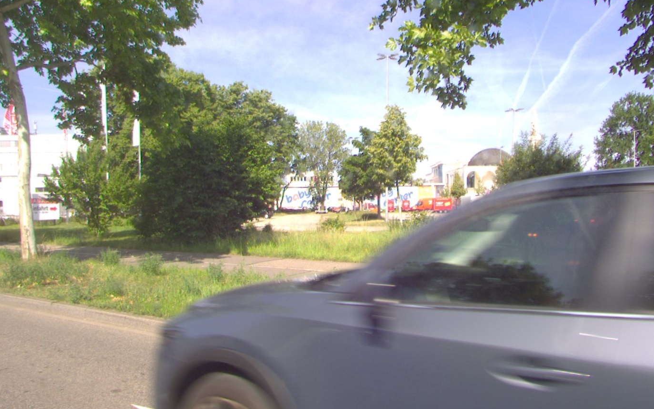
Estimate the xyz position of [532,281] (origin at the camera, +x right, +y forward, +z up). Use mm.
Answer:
(1348, 2998, -483)

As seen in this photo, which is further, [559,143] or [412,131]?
[412,131]

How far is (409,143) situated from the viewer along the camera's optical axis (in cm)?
2231

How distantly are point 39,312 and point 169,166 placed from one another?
36.8 feet

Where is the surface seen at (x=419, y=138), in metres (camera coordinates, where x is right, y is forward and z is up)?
(4.69, 23.63, 3.20)

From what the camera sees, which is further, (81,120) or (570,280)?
(81,120)

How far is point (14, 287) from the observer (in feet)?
30.7

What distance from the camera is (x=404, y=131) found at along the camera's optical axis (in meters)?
23.2

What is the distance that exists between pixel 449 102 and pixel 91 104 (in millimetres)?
13061

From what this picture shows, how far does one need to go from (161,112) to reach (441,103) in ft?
35.6

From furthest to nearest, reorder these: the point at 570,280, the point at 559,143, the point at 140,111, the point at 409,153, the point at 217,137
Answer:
1. the point at 409,153
2. the point at 217,137
3. the point at 140,111
4. the point at 559,143
5. the point at 570,280

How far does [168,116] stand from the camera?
1564 centimetres

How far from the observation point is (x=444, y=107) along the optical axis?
7.02 m

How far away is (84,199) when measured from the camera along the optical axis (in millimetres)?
24652

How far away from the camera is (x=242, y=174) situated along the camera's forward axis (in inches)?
754

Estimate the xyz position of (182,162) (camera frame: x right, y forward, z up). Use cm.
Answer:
(-546, 1821, 154)

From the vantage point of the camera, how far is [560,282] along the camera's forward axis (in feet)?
9.46

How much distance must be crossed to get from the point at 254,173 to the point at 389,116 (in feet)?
26.7

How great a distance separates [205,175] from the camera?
18.9 m

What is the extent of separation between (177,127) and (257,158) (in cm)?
523

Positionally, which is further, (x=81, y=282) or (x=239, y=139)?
(x=239, y=139)

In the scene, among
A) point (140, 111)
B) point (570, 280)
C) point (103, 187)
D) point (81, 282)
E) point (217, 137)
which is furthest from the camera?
point (103, 187)

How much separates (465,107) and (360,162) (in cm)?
3165
